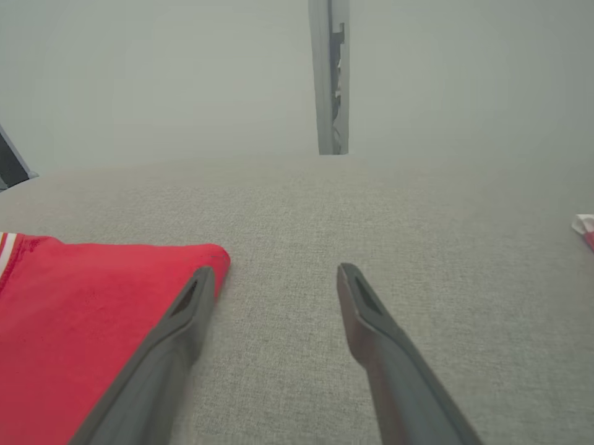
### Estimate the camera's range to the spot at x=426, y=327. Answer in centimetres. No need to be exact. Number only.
20

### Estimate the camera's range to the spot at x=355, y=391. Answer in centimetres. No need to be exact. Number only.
17

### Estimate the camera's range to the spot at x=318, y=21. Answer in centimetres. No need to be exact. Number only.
62

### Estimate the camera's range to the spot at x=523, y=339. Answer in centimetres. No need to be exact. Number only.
19

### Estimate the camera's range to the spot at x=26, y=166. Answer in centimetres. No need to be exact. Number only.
95

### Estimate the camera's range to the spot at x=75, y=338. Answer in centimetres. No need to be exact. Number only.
19

